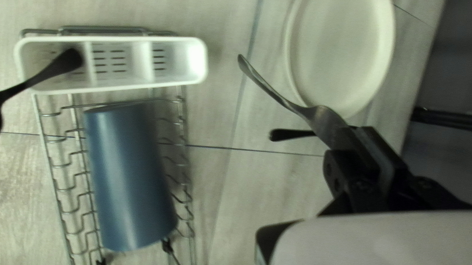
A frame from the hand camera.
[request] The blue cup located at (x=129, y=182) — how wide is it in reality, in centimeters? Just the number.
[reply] 7.5
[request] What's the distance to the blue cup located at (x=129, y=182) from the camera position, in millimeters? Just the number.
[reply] 308
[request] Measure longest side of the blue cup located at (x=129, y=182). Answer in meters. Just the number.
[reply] 0.151
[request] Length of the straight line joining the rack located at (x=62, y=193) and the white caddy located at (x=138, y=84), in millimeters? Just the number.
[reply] 184
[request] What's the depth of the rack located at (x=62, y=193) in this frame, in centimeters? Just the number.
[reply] 36.5
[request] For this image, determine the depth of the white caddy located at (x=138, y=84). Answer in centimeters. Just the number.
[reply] 28.5
